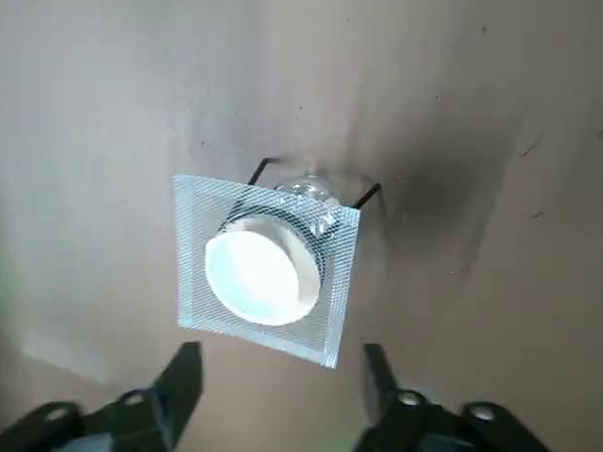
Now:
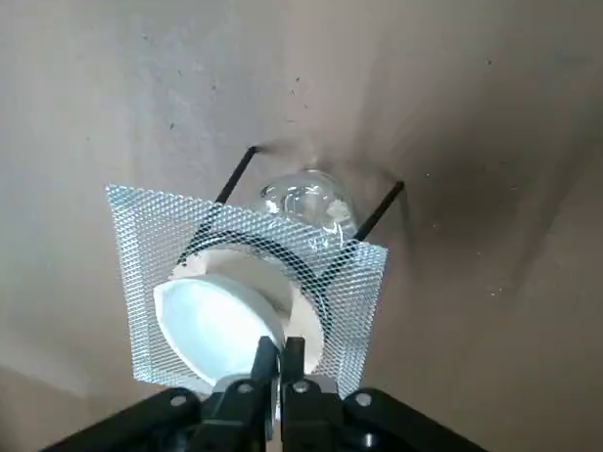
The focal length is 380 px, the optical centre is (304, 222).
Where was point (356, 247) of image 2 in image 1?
[341, 210]
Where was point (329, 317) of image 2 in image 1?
[323, 267]
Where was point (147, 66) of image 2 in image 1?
[187, 96]
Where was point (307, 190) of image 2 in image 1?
[308, 187]
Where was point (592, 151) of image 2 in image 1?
[513, 160]
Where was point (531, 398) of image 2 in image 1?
[486, 362]
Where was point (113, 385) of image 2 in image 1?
[132, 371]
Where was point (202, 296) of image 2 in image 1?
[238, 248]
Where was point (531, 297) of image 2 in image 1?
[480, 275]
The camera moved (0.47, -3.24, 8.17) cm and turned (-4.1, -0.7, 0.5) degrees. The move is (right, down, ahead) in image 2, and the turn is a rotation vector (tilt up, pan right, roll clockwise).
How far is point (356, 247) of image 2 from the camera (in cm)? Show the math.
In image 1: (341, 210)
Lens distortion: small
Corrected for the turn = (341, 210) rotated by (4.1, 0.7, -0.5) degrees = (346, 182)
Parallax in y = 182 - 247 = -65 px
Pixels from centre = 182 - 222 = -40 px
Depth = (focal length * move down - pixels from centre * move ahead) / parallax = (380 * (-3.24) - (-40) * 8.17) / (-65) = (-1231.2 - (-326.8)) / (-65) = -904.4 / (-65) = 13.9 cm
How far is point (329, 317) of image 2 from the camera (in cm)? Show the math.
In image 1: (323, 267)
Lens distortion: small
Corrected for the turn = (323, 267) rotated by (4.1, 0.7, -0.5) degrees = (328, 239)
Parallax in y = 239 - 317 = -78 px
Pixels from centre = 239 - 222 = 17 px
Depth = (focal length * move down - pixels from centre * move ahead) / parallax = (380 * (-3.24) - 17 * 8.17) / (-78) = (-1231.2 - 138.89) / (-78) = -1370.09 / (-78) = 17.6 cm
